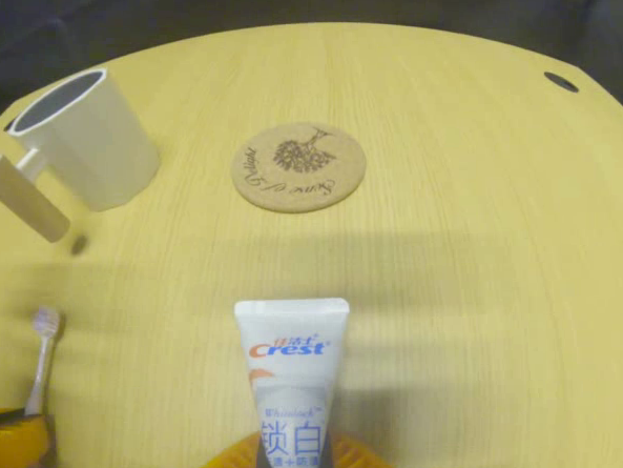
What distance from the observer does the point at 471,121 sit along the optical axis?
0.26 metres

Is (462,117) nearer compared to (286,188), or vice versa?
(286,188)

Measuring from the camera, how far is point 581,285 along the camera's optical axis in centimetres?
16.3

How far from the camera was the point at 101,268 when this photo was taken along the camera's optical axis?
187 mm

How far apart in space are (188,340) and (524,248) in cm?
20.5

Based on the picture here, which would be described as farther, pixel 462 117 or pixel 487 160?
pixel 462 117

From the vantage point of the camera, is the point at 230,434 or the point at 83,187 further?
the point at 83,187

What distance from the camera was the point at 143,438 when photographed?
0.408 ft

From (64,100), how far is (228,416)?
0.864ft

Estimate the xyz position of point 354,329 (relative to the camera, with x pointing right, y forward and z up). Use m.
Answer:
(0.021, 0.157, -0.052)

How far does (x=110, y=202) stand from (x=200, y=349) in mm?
140

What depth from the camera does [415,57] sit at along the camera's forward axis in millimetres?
347

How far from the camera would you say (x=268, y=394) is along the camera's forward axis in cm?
10.3

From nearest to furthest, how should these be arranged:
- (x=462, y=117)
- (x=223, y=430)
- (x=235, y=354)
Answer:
(x=223, y=430) → (x=235, y=354) → (x=462, y=117)

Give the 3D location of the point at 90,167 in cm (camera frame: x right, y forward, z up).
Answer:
(-13.7, 18.0, 5.6)

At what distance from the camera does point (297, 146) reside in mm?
235

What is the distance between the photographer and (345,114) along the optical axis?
266 millimetres

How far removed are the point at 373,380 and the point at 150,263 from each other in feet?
0.48

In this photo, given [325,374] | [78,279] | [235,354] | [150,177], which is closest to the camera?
[325,374]

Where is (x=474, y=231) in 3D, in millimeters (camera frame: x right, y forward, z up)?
(98, 190, 5)

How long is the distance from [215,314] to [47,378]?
0.12 meters

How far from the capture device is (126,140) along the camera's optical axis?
0.635ft

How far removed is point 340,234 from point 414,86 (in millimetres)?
216
